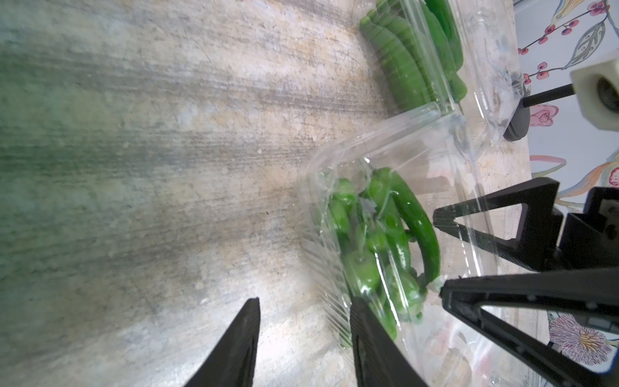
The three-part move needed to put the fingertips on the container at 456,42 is 6in to the right, 4in up and 7in forward.
